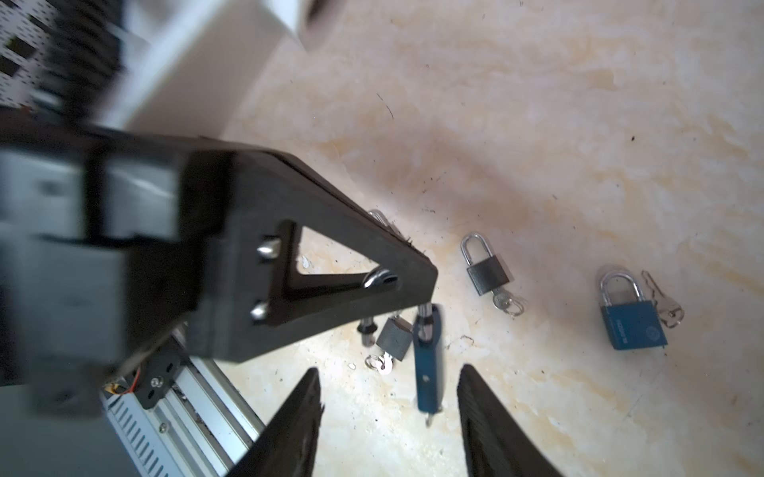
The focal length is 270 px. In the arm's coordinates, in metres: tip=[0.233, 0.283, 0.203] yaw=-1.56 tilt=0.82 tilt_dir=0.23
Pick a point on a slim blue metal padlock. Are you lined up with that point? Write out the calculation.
Slim blue metal padlock: pixel (428, 362)
Spot straight below the gripper: (428, 349)
Error right in the picture ≈ 0.014 m
Error up in the picture ≈ 0.005 m (as if seen from straight overhead; perspective puts the point's pixel below the landing spot)
Picture right, in the arm's axes = (cos(yaw), sin(yaw)) = (cos(-1.56), sin(-1.56)) = (0.011, -1.000)
Picture up, in the arm's axes = (-sin(yaw), cos(yaw)) = (1.000, 0.011)
Move = error right × picture right + error up × picture up = 0.014 × (0.011, -1.000) + 0.005 × (1.000, 0.011) = (0.005, -0.014) m
New position = tip + move = (0.233, 0.283) + (0.005, -0.014) = (0.238, 0.269) m
Distance to move = √(0.005² + (-0.014)²) = 0.015 m
Lined up (within 0.02 m)? 0.015 < 0.02, so yes
